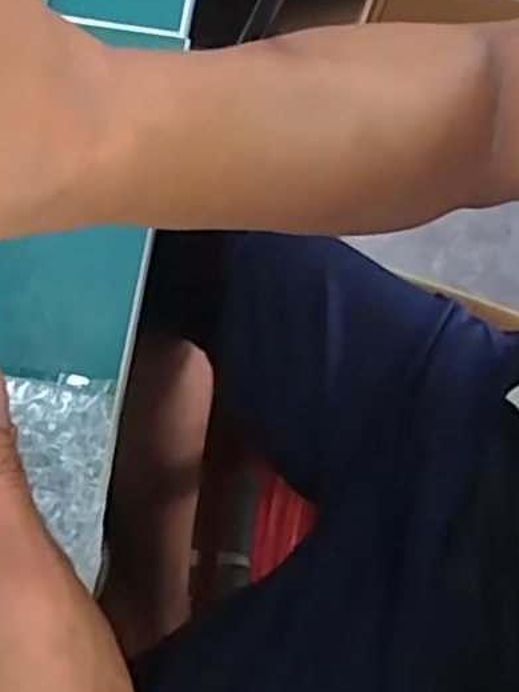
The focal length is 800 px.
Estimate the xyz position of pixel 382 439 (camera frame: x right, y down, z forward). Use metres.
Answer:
(0.077, 0.053, 0.553)

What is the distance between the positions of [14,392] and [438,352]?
324mm

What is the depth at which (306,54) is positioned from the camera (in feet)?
0.757

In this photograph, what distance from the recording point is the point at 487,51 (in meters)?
0.286

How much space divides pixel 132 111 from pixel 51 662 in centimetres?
16.4

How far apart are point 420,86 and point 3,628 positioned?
0.680ft

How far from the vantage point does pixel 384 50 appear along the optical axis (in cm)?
26.0

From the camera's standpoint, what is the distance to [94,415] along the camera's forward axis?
0.319m

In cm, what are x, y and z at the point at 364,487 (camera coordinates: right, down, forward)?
(6.4, 8.2, 55.0)

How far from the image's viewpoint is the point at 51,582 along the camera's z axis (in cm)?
24.5

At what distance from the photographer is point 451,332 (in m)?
0.564

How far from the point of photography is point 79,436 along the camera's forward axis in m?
0.316

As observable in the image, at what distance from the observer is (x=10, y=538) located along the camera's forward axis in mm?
246

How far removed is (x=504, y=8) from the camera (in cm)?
88.6

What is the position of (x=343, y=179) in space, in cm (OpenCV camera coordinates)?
(2.5, -5.1, 23.6)
